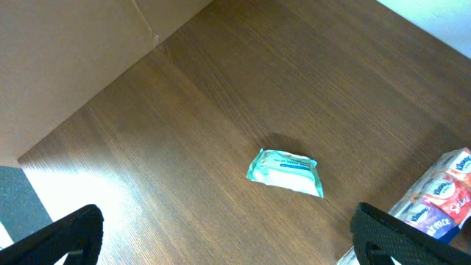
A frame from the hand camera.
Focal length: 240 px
The teal wipes packet is approximately 59 millimeters in width.
The actual length of the teal wipes packet is close to 112 millimeters.
